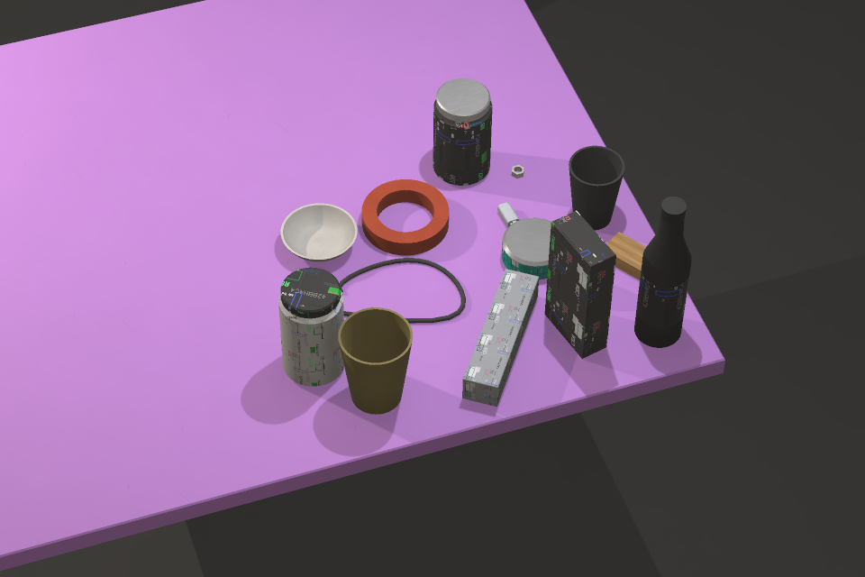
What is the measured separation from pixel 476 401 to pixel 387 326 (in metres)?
0.15

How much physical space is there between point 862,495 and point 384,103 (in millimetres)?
1115

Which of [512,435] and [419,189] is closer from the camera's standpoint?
[419,189]

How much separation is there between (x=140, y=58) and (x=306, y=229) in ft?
1.36

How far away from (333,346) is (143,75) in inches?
24.63

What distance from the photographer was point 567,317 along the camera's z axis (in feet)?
9.19

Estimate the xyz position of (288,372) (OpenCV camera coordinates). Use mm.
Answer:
(-179, 105, 2773)

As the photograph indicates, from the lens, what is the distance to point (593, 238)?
2.71 meters

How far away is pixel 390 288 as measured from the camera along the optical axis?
2885mm

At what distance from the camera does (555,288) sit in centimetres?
279.5

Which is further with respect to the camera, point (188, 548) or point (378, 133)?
point (188, 548)

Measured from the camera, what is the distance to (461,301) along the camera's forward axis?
9.400ft

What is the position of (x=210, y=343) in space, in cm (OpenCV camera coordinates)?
(-28.1, 6.9, 282.3)

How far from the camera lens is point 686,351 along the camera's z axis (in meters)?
2.82

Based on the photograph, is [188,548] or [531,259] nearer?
[531,259]

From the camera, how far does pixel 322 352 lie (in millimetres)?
2724

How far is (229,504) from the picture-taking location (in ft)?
8.81
